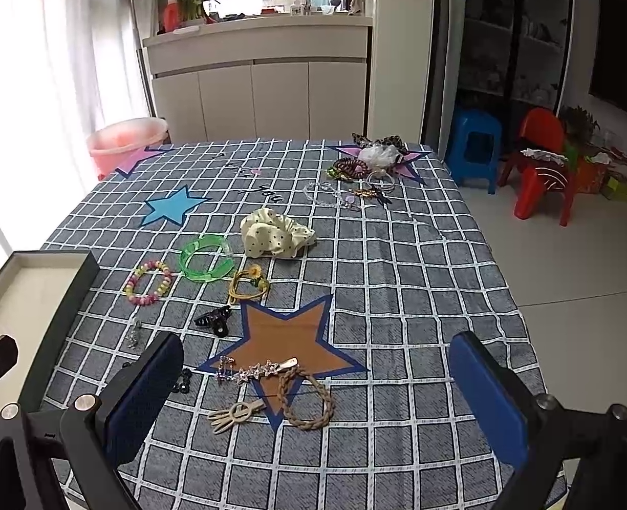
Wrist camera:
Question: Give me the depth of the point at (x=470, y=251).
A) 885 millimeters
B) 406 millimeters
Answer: B

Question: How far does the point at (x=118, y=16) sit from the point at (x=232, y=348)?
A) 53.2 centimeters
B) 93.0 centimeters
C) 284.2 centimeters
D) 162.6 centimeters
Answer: D

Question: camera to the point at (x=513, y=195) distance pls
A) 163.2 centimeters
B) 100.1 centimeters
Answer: A

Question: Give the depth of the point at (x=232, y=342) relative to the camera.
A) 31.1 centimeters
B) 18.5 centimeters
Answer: A

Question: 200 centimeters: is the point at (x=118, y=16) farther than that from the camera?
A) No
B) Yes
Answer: A

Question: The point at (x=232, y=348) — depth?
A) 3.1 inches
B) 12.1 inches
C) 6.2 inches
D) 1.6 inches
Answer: B

